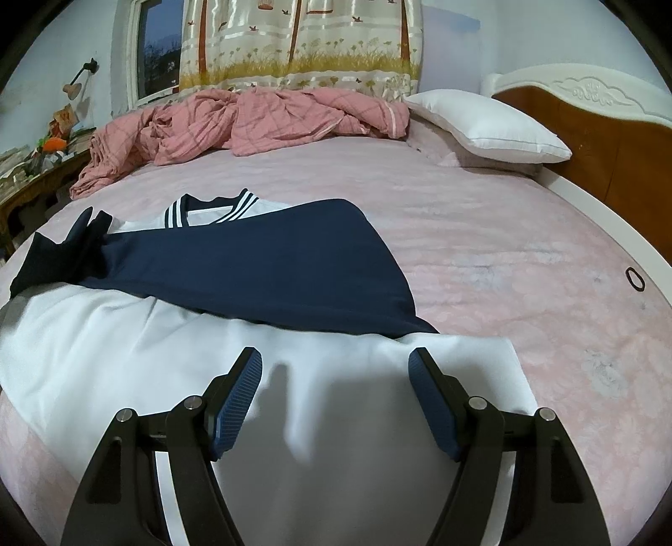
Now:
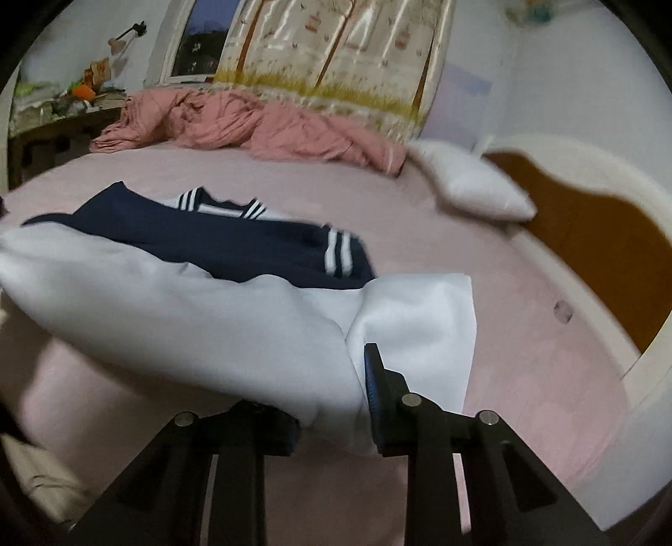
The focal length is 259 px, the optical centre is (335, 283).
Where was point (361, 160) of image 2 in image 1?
[361, 129]
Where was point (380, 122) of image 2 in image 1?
[371, 83]
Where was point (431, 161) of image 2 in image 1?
[440, 113]
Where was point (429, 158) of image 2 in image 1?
[436, 110]
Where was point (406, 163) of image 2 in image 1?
[412, 120]
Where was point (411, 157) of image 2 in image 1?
[416, 113]
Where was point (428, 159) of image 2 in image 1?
[436, 111]
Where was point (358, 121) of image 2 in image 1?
[346, 88]
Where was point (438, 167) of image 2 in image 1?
[450, 117]
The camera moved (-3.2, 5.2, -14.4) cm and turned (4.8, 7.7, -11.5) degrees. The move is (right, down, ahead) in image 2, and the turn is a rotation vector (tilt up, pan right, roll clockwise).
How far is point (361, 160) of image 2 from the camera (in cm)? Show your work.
Same point in image 1: (361, 129)
Lens distortion: too large to triangulate
Depth ≈ 114.6 cm
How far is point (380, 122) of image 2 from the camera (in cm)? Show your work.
Same point in image 1: (371, 83)
Lens distortion: too large to triangulate
Depth ≈ 117.3 cm
